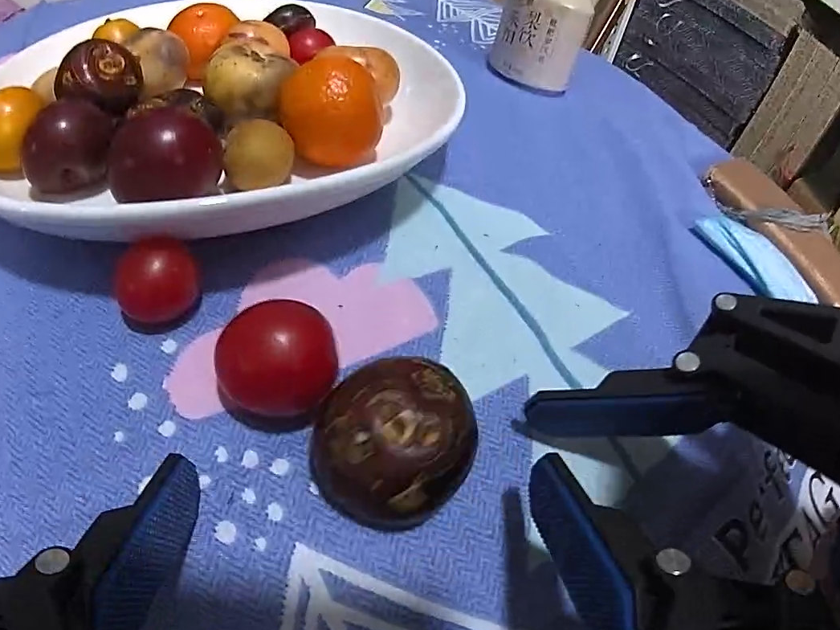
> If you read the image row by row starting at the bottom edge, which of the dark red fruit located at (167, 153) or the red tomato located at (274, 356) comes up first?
the red tomato
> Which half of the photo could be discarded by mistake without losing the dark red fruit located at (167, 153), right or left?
right
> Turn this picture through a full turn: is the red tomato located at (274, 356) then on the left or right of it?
left
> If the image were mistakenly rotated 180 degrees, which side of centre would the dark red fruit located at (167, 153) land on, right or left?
right
